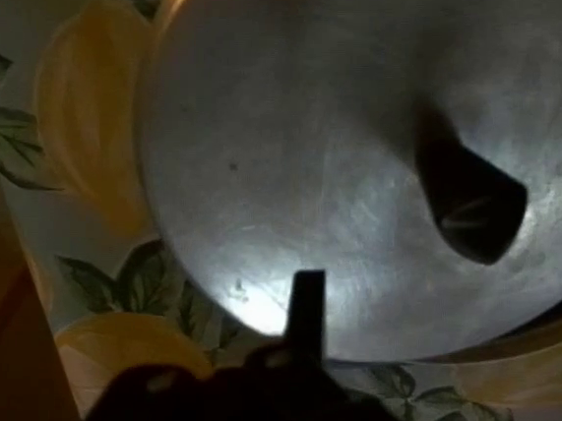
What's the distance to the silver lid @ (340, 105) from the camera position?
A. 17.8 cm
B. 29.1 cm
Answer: A. 17.8 cm
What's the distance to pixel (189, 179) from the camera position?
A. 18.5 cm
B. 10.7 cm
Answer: A. 18.5 cm
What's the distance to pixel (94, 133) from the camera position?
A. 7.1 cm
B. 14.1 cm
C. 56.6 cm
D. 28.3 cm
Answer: D. 28.3 cm
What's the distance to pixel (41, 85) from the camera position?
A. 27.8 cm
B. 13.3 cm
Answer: A. 27.8 cm
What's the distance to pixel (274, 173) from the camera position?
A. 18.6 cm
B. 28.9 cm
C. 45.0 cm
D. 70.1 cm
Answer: A. 18.6 cm
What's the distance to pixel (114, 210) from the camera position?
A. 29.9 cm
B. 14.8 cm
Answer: A. 29.9 cm
